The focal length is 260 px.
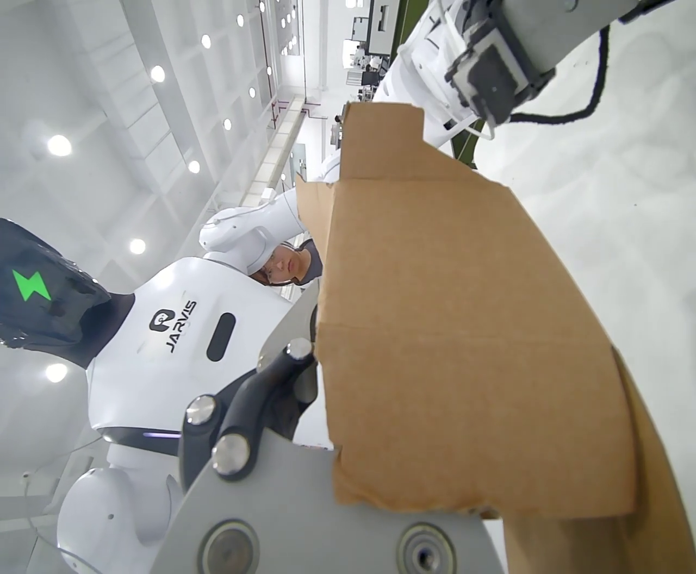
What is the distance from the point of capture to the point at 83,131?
3237 millimetres

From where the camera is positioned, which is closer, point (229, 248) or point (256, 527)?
point (256, 527)

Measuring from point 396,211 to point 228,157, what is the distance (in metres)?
6.647

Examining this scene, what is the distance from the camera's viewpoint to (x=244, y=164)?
237.98 inches

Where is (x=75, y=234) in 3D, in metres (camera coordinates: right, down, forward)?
(-3.557, -0.474, 3.294)

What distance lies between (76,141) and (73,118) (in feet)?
0.935

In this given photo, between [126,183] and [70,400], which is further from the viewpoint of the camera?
[126,183]

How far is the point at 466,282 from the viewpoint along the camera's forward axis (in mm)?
69

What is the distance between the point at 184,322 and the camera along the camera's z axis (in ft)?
1.089

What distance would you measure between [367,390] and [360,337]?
0.44 inches

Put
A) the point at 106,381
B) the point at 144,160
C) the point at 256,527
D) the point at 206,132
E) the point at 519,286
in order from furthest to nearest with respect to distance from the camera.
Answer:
1. the point at 206,132
2. the point at 144,160
3. the point at 106,381
4. the point at 519,286
5. the point at 256,527

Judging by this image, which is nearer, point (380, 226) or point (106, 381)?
point (380, 226)

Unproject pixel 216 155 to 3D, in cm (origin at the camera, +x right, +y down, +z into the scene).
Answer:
(-257.2, -241.5, 539.3)

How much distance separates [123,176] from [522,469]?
17.536ft

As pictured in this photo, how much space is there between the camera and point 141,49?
12.121 ft

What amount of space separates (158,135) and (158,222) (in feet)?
4.698

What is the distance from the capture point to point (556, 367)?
55 mm

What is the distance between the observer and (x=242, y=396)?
0.222ft

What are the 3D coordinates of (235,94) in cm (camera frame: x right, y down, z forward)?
(-222.4, -376.1, 543.9)

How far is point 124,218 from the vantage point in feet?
12.974

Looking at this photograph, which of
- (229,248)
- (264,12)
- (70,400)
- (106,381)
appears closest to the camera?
(106,381)

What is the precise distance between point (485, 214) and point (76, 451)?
537.8cm

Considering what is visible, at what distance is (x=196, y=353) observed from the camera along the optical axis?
32.3 centimetres
